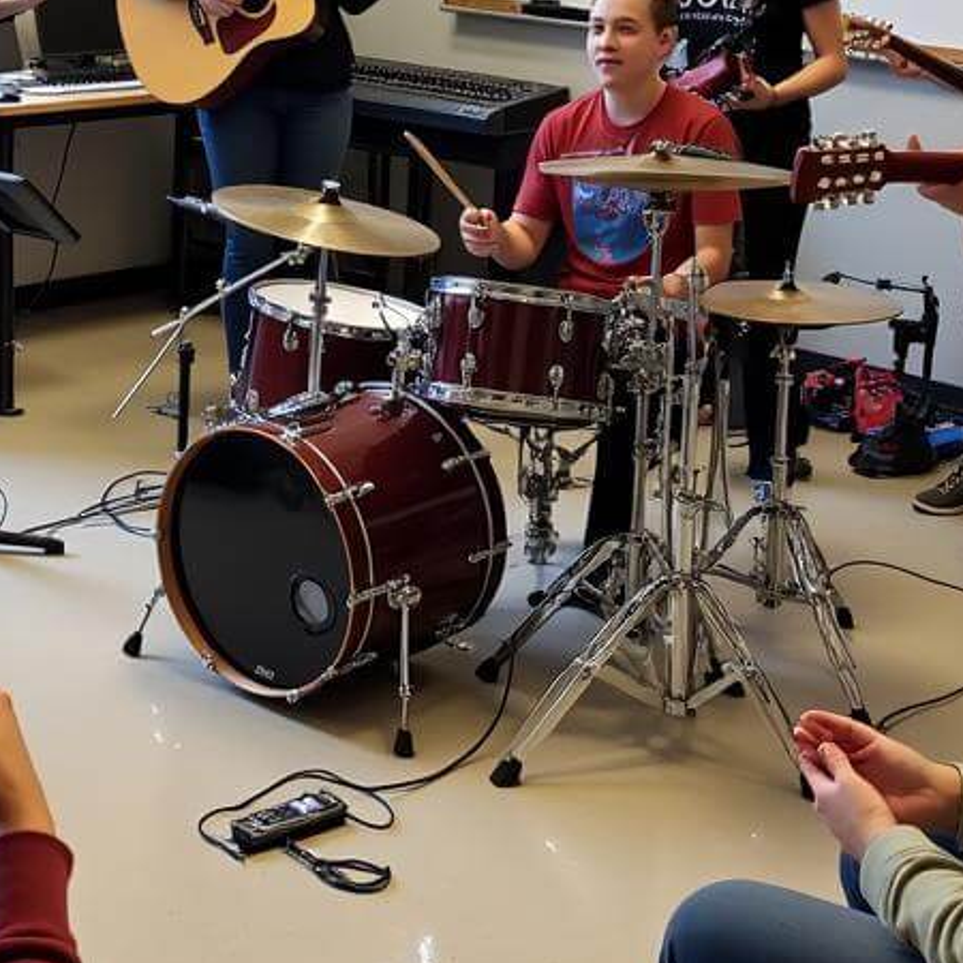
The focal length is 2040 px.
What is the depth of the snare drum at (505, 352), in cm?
339.8
